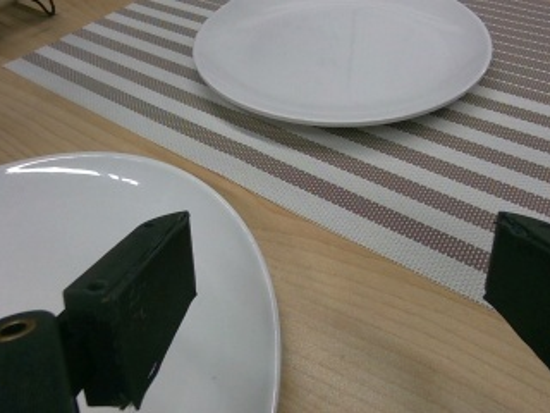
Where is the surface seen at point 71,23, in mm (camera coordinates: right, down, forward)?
(-179, -162, 345)

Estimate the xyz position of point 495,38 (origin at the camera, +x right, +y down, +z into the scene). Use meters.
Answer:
(0.168, -0.127, 0.267)

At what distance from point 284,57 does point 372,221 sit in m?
0.15

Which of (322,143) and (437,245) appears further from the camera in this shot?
(322,143)

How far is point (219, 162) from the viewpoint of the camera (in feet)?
0.69

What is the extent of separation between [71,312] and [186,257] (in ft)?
0.10

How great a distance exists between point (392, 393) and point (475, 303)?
0.165 ft

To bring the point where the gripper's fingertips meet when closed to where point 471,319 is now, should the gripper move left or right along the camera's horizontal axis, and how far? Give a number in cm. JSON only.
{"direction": "right", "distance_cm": 5.9}

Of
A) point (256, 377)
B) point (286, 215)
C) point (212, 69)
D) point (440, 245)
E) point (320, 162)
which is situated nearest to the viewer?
point (256, 377)

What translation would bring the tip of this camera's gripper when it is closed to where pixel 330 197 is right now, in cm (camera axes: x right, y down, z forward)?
(1.0, -1.3, 7.6)

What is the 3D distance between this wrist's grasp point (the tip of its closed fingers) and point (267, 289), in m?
0.04

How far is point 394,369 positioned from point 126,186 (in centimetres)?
14.1

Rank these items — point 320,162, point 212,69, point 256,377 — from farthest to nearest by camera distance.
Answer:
point 212,69 > point 320,162 > point 256,377

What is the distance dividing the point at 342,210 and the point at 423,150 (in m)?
0.06

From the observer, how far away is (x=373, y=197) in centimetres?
18.4

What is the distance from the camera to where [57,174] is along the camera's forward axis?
189mm

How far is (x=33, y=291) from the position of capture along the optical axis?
0.544 ft

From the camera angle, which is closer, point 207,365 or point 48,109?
point 207,365

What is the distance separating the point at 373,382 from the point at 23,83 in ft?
1.01

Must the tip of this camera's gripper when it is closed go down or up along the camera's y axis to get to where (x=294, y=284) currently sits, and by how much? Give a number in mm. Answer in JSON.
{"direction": "down", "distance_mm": 25}

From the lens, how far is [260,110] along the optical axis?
0.21m

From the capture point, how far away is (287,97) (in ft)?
0.76

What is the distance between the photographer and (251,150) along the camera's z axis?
215mm

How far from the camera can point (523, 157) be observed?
190 millimetres

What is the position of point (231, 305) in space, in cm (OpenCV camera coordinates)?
(-1.6, 3.7, 14.1)

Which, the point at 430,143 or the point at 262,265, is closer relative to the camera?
the point at 262,265

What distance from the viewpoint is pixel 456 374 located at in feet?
0.42
